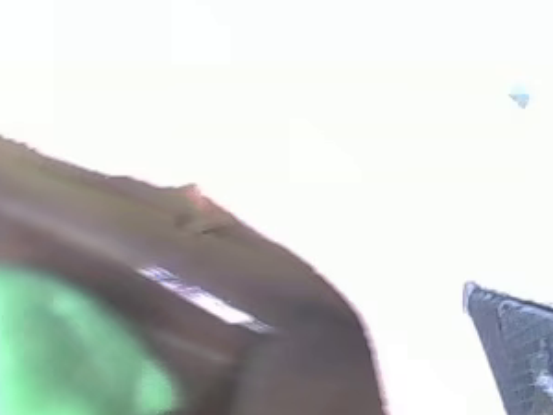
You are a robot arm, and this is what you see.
### Tell me if the surface at (504, 308) is nearer to the camera than 4 centimetres.
no

### Measure the surface at (541, 303) to the surface at (520, 367), straight line. Reply in plain English.
Somewhere around 0.8 centimetres.

### What's the z-distance of the surface at (520, 367) from the camera? Reply in plain English.
Close to 9.2 centimetres.

### I'm wondering how far the surface at (478, 305) is from the surface at (504, 308). Reply in plain English.
It's about 0.8 centimetres.

### Can you tell how far the surface at (478, 305) is from the camera? Reply in plain English.
About 10.6 centimetres.

### Tell me how far into the scene the surface at (541, 303) sits, measured from the camera. Reply in plain English.
9.1 centimetres.

